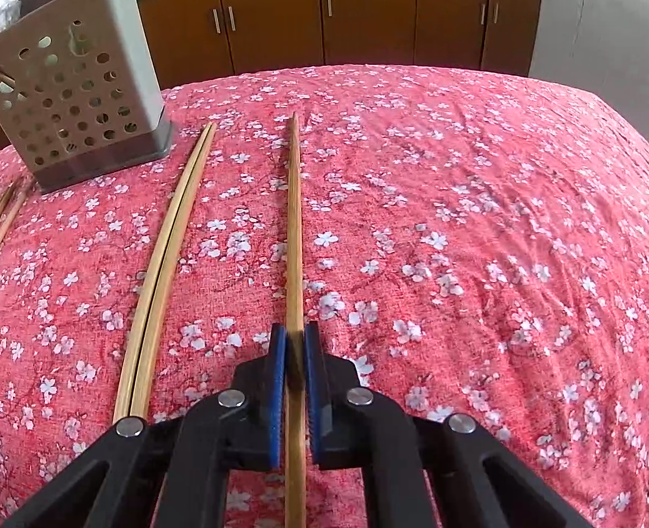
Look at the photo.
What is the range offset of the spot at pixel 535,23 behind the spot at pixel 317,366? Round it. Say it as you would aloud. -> One hundred three centimetres
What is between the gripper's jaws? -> A wooden chopstick
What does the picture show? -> A black gripper over a table with a red floral cloth, with wooden chopsticks and a perforated holder on it and brown cabinets behind.
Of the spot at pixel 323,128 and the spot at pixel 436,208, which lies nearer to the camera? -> The spot at pixel 436,208
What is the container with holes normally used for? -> Holding and draining utensils
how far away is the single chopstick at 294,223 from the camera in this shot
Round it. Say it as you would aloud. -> Seventeen centimetres
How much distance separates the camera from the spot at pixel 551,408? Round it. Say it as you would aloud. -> Eleven centimetres
